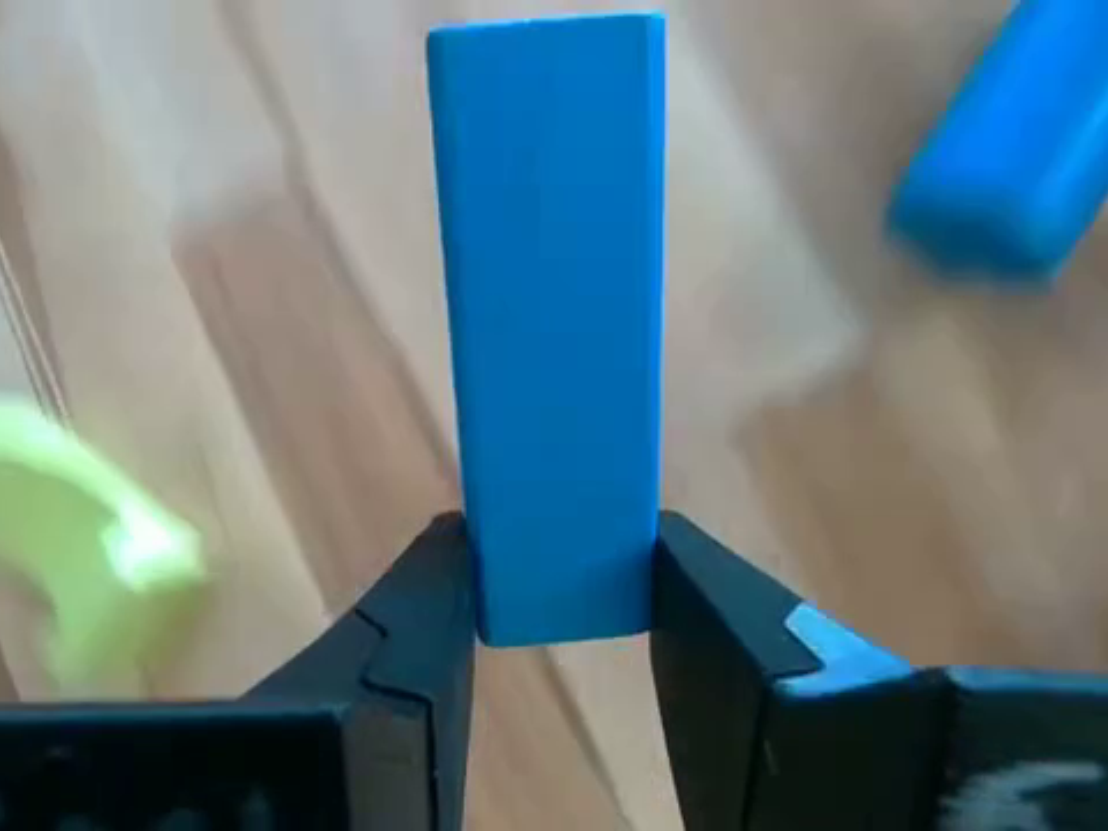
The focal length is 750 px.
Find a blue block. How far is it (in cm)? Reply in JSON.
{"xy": [545, 84], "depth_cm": 7.1}
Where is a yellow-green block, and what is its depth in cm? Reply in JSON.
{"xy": [17, 497], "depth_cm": 19.4}
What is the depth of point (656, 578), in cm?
8.7
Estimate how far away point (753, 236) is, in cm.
16.4
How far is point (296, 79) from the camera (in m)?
0.188
